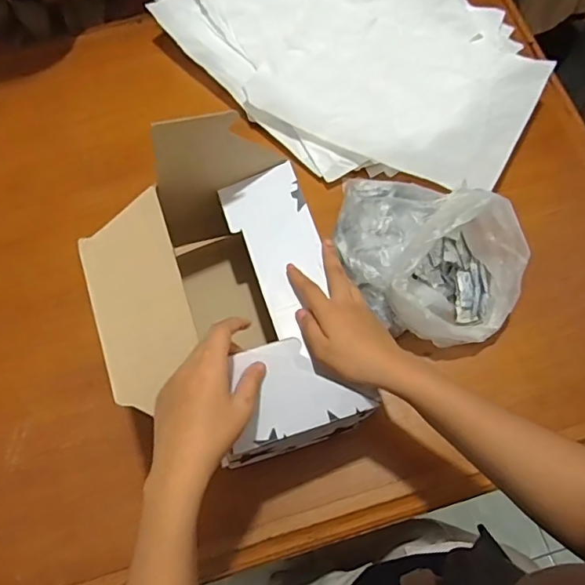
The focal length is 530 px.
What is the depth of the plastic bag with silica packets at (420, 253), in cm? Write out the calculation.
Opposite edges: (337, 249), (529, 249)
True size ~ 21.4 cm
Apparent size = 529 - 337 = 192 px
Distance = focal length * true size / apparent size = 530 * 21.4 / 192 = 59.1 cm
